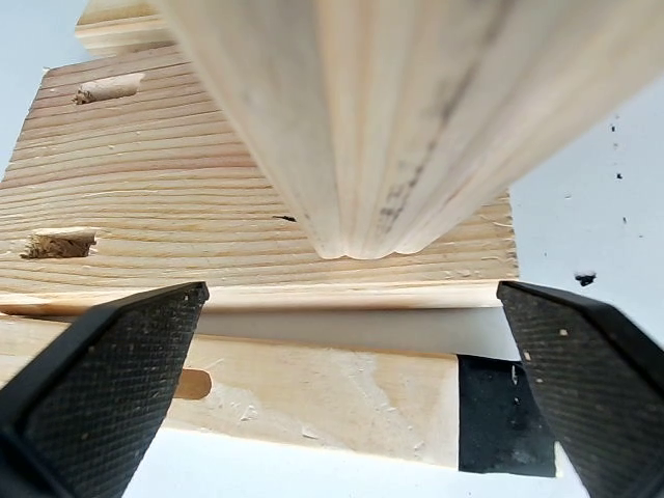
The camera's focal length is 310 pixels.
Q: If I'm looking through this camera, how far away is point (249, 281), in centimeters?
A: approx. 11.9 centimeters
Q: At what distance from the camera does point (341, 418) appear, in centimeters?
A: approx. 10.5 centimeters
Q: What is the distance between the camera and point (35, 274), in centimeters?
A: approx. 13.5 centimeters
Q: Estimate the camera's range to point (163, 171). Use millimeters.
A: approx. 140 millimeters
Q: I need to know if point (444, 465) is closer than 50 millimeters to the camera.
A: no
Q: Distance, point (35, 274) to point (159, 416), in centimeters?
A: approx. 11.3 centimeters
